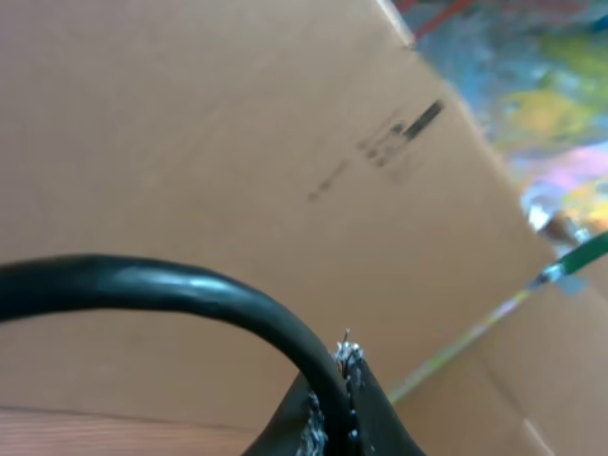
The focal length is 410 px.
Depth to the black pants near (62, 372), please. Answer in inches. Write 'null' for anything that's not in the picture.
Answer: null
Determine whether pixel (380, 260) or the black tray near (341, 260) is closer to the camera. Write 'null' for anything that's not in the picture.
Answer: null
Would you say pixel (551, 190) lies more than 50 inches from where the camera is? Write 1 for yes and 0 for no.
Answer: 0
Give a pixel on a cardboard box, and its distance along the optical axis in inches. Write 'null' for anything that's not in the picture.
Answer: (188, 127), 18.4 inches
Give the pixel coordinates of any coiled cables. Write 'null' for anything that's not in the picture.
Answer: null
